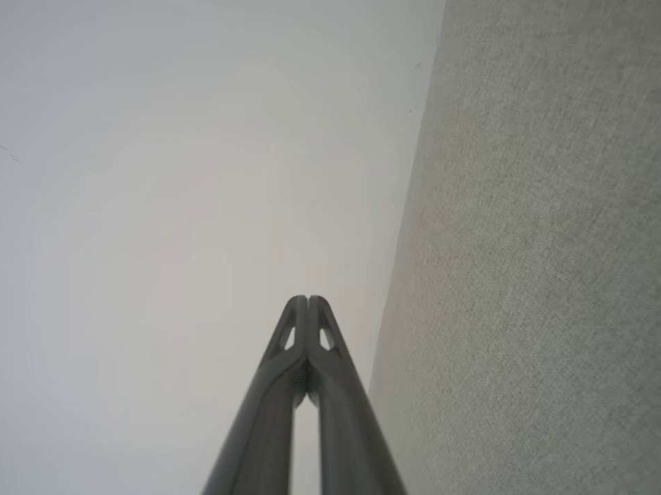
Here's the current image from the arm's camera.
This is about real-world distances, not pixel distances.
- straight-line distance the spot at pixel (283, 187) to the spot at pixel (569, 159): 428 mm
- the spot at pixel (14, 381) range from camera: 628 mm
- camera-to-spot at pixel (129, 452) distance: 739 mm
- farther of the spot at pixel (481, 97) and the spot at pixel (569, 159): the spot at pixel (481, 97)
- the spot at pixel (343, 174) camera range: 546 mm
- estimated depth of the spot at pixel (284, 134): 521 mm
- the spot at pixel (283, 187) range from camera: 543 mm
